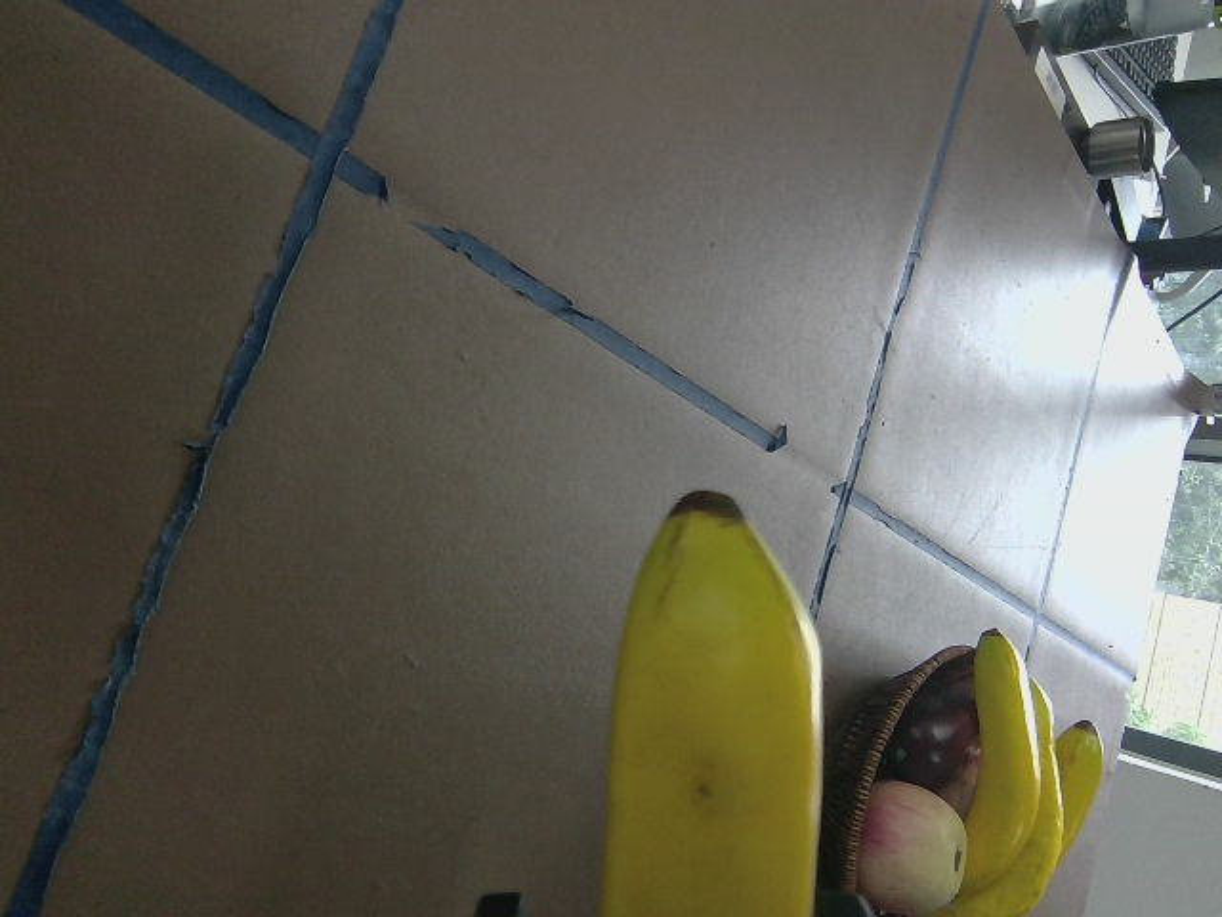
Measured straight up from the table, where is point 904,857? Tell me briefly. Point 904,857 is 0.064 m above the table.
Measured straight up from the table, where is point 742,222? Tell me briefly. Measured up from the table, point 742,222 is at 0.000 m.
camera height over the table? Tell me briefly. The lens's height over the table is 0.301 m.
